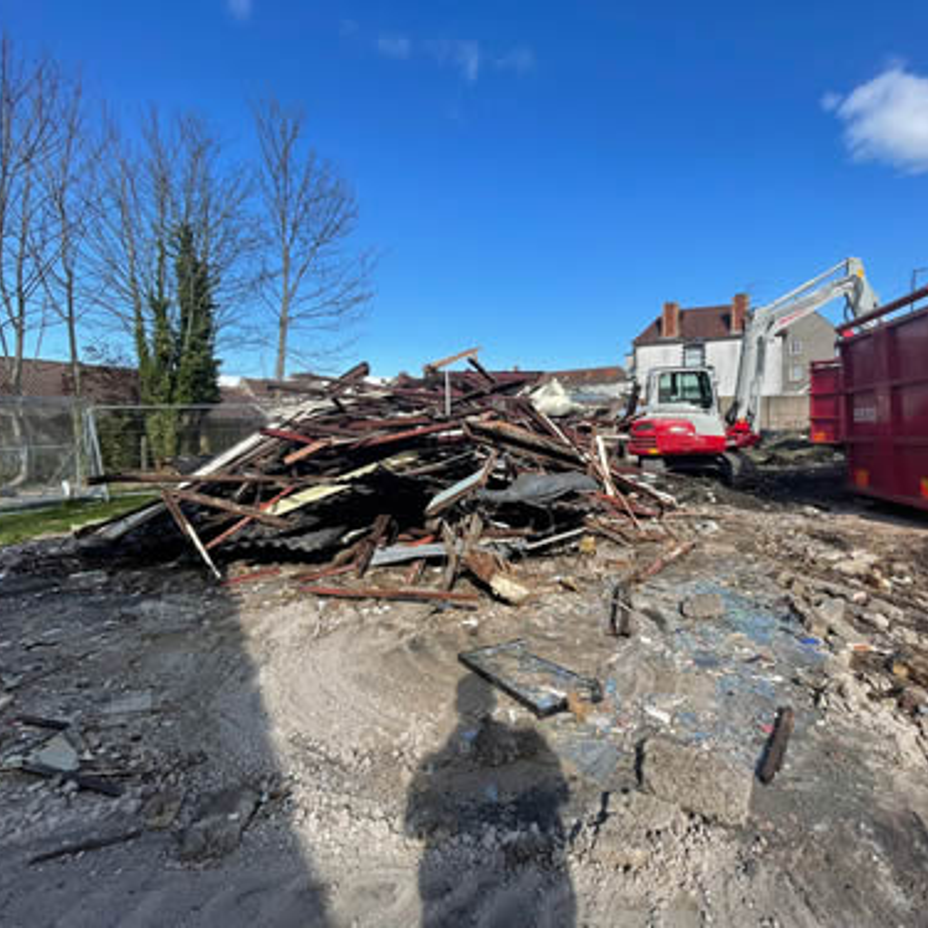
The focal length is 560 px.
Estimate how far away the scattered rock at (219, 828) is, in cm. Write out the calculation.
Edges: (249, 784), (189, 862)
Actual span: about 37.4 cm
Apparent span = sqrt((249 - 189)^2 + (862 - 784)^2) = 98 px
Depth = focal length * actual span / apparent span = 560 * 37.4 / 98 = 213.7 cm
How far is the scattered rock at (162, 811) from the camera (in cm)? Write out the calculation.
Edges: (162, 790), (162, 829)
Actual span: about 15.6 cm
Apparent span = 829 - 790 = 39 px
Depth = focal length * actual span / apparent span = 560 * 15.6 / 39 = 224.0 cm
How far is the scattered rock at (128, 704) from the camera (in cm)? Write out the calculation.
Edges: (103, 706), (154, 701)
Actual span: about 28.1 cm
Apparent span = sqrt((154 - 103)^2 + (706 - 701)^2) = 51 px
Depth = focal length * actual span / apparent span = 560 * 28.1 / 51 = 308.5 cm
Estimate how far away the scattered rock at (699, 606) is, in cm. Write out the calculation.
Edges: (680, 608), (723, 607)
Actual span: about 32.9 cm
Apparent span = sqrt((723 - 680)^2 + (608 - 607)^2) = 43 px
Depth = focal length * actual span / apparent span = 560 * 32.9 / 43 = 428.5 cm
